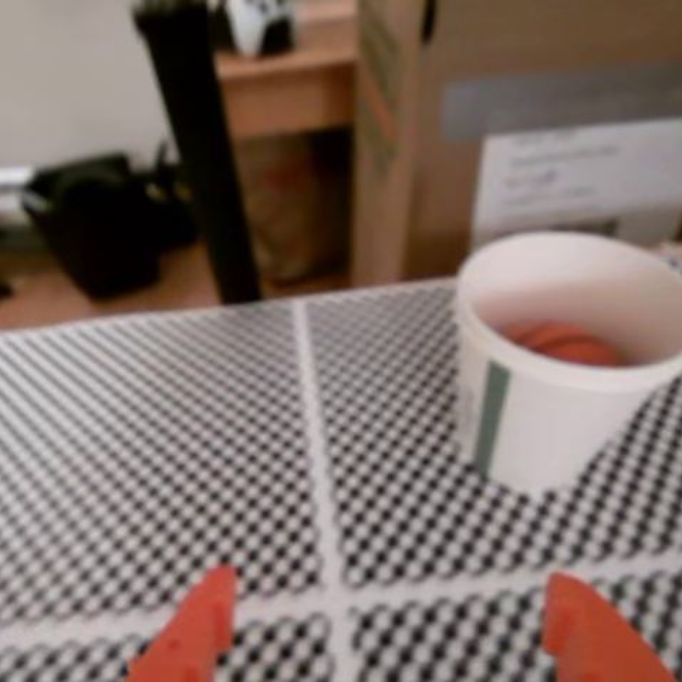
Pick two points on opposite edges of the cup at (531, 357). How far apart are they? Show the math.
Physical size ≈ 11.2 cm
Edge pixels: (460, 428), (642, 250)
Size in the image = √((642 − 460)² + (428 − 250)²) = 255 px
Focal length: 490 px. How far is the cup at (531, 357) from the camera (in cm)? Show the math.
Depth = focal length × physical size ÷ size in the image = 490 × 11.2 ÷ 255 = 21.5 cm
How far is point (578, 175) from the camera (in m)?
0.442
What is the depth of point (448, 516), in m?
0.230
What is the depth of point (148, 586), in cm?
21.9
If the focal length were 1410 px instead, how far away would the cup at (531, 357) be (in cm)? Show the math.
Depth = focal length × physical size ÷ size in the image = 1410 × 11.2 ÷ 255 = 61.9 cm
